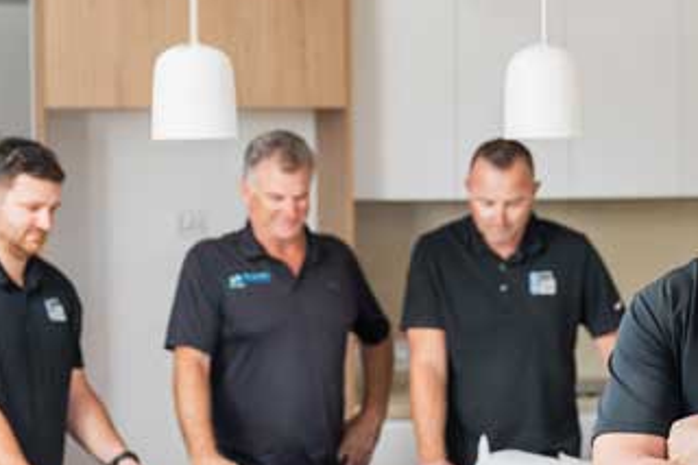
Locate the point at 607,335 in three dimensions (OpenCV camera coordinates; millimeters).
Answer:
(611, 242, 4367)

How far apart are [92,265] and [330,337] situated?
239cm

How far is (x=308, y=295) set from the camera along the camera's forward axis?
4.33 metres

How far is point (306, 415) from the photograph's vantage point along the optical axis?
171 inches

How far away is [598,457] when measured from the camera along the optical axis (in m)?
2.49

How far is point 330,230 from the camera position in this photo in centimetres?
648

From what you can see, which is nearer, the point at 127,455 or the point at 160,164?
the point at 127,455

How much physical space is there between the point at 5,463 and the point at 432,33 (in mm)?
3013

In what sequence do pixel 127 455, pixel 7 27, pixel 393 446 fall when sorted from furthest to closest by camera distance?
pixel 7 27 → pixel 393 446 → pixel 127 455

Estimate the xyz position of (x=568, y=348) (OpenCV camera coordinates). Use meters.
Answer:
(0.53, 0.28, 4.45)

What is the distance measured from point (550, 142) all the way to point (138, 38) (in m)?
1.45

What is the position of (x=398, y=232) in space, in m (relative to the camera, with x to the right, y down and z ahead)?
(0.18, 0.00, 6.74)

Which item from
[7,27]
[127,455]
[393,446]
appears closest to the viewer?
[127,455]

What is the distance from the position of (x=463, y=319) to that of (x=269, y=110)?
2282mm

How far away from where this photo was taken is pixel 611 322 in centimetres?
438

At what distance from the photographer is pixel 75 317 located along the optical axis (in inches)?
162

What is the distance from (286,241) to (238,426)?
1.47 feet

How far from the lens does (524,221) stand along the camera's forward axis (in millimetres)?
4350

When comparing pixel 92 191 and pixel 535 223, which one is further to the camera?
pixel 92 191

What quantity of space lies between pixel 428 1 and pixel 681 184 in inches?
43.9

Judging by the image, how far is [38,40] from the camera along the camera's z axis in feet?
20.4

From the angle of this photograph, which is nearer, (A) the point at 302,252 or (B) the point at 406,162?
(A) the point at 302,252

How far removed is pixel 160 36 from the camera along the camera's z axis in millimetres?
6089
